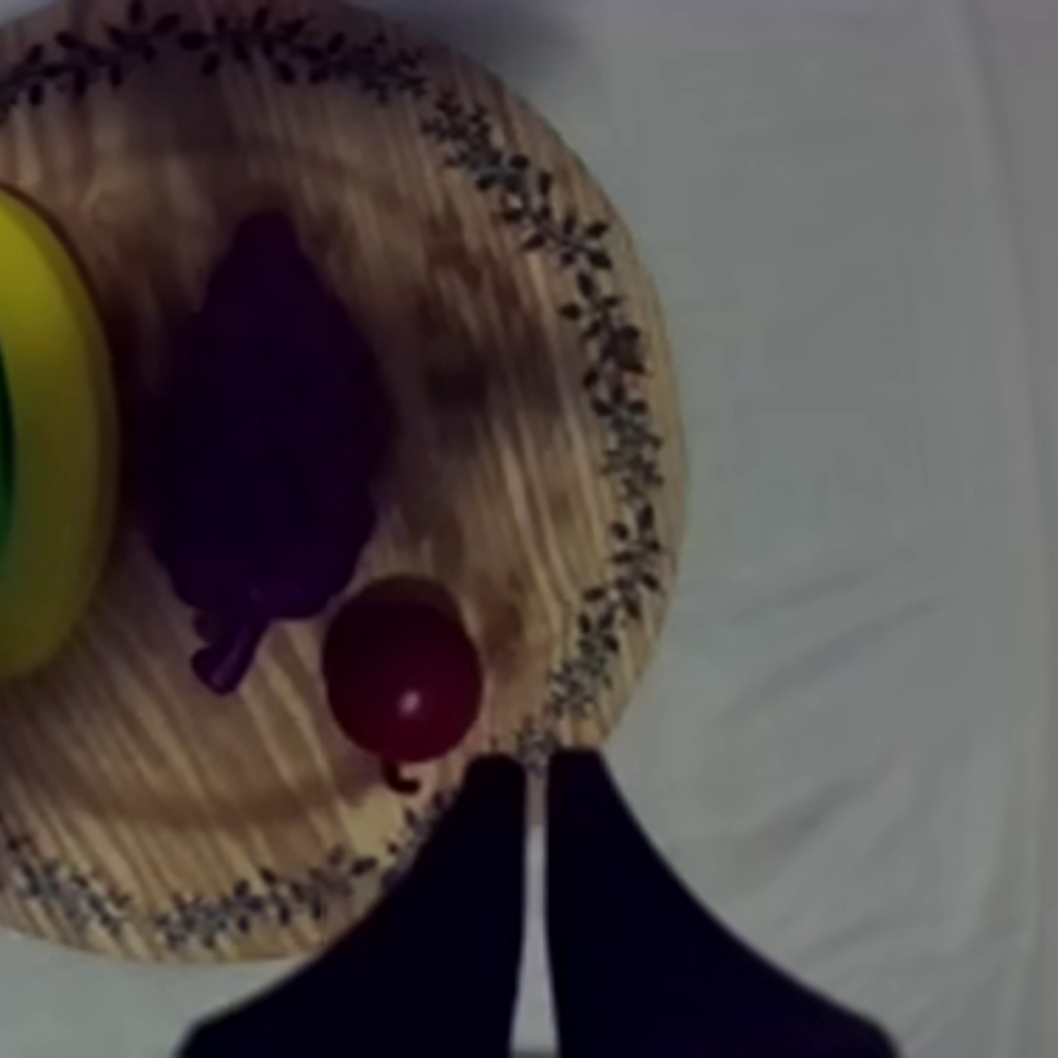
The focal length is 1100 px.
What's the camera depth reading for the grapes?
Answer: I'd estimate 11.1 inches.
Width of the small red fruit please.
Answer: Just about 1.8 inches.
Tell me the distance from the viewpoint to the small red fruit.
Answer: Roughly 12.2 inches.
